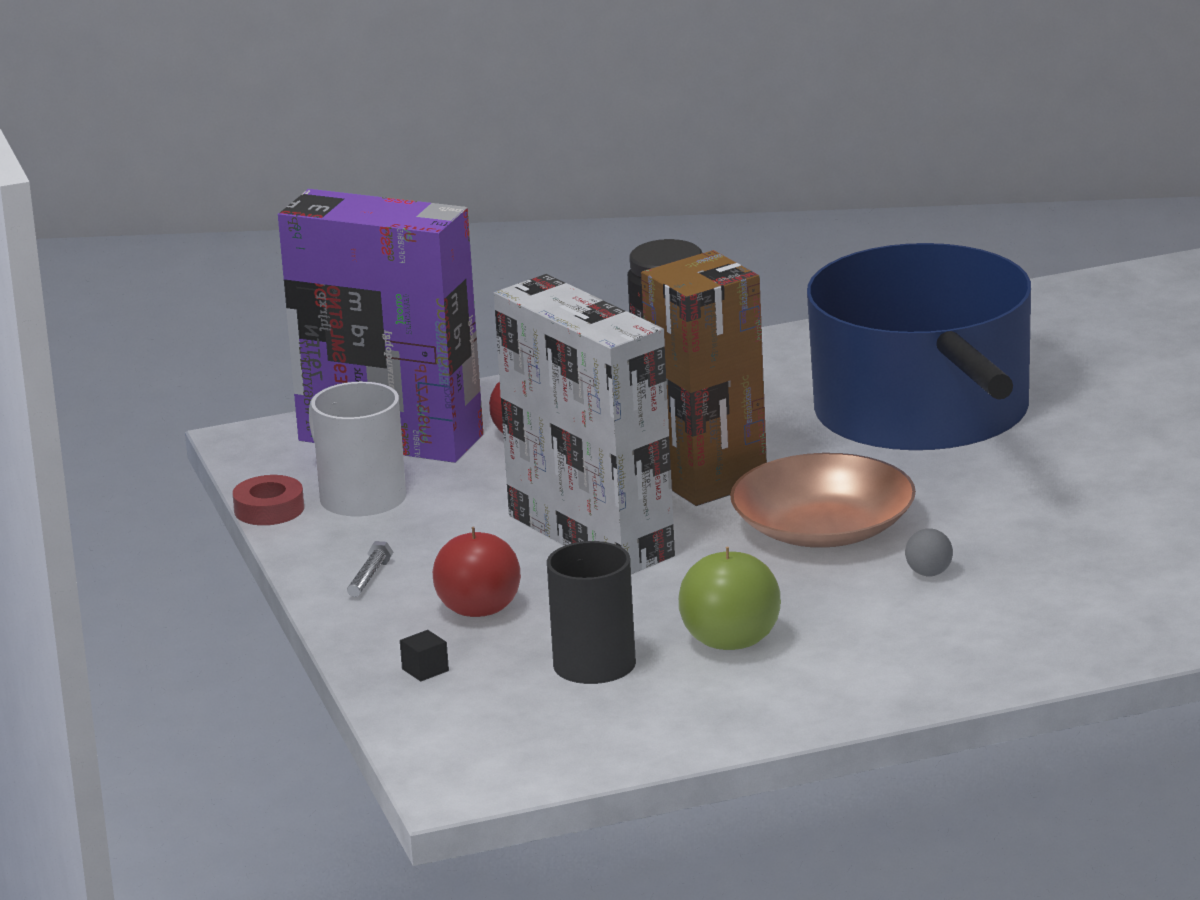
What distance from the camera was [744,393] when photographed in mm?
3671

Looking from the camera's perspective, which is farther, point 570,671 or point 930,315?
point 930,315

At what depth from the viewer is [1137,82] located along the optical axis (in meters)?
6.09

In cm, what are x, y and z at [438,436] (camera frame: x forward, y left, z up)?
(378.4, 14.3, 1.2)

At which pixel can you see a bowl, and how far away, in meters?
[823, 498], 3.677 meters

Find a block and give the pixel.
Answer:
(424,655)

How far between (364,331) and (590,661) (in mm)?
499

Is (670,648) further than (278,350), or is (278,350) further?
(278,350)

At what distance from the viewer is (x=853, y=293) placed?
388.8 centimetres

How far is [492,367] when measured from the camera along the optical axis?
5.75 m

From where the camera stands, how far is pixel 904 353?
12.210 feet

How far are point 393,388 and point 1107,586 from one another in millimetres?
679

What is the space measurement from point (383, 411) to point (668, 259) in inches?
12.78

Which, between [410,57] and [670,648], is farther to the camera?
[410,57]

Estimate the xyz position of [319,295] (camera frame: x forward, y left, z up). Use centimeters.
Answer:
(377.0, 24.8, 13.7)

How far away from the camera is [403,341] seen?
375.5 centimetres

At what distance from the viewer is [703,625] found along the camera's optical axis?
341.5cm

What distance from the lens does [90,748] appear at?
3089mm

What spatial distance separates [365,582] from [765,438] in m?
0.39
